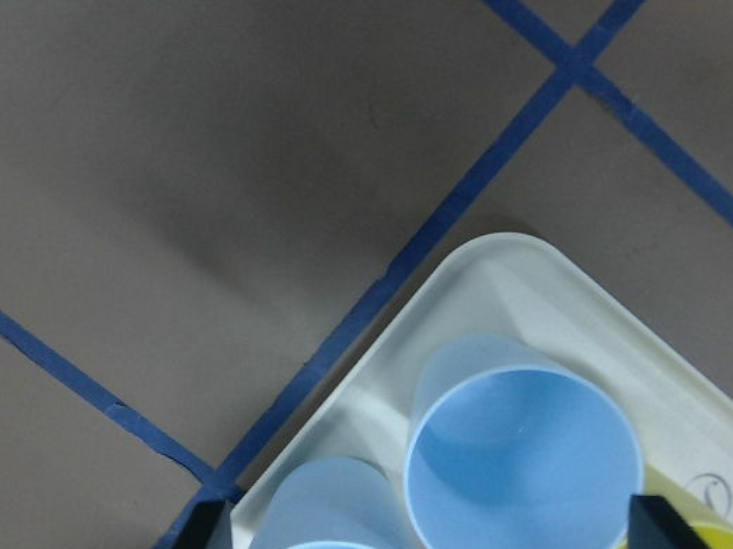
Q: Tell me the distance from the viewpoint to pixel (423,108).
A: Maybe 26.9cm.
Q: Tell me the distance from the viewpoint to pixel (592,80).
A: Maybe 26.8cm.
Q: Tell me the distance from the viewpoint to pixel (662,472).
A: Maybe 29.2cm.
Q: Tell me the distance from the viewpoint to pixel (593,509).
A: Maybe 22.6cm.
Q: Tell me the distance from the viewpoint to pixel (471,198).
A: Maybe 27.5cm.
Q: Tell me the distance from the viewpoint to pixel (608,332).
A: Maybe 28.3cm.
